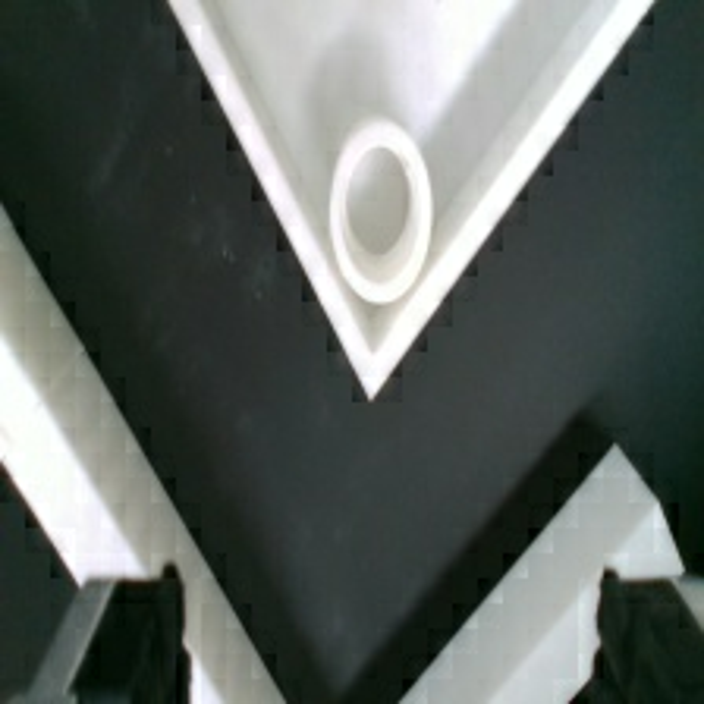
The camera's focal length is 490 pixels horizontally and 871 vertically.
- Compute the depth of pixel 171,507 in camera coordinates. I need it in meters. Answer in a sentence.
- I'd say 0.194 meters.
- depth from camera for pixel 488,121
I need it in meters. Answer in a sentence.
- It's about 0.177 meters away.
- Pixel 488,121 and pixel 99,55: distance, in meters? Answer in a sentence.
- My estimate is 0.136 meters.
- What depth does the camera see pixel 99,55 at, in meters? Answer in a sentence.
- It's about 0.171 meters away.
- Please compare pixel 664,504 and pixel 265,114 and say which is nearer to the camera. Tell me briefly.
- Going with pixel 265,114.
